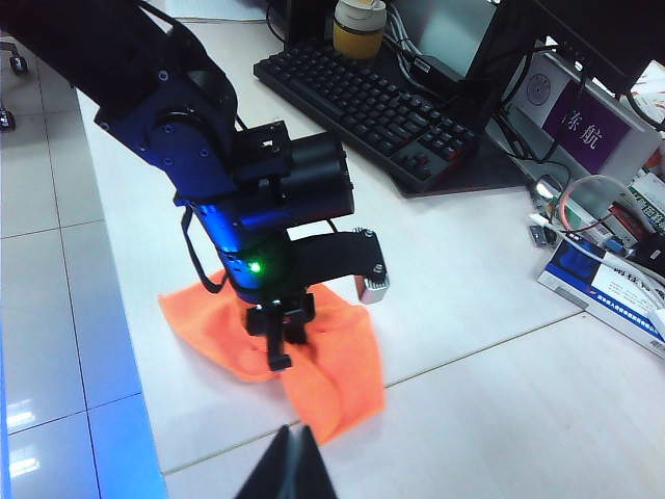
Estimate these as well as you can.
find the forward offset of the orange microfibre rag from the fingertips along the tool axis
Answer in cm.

24.7 cm from the fingertips.

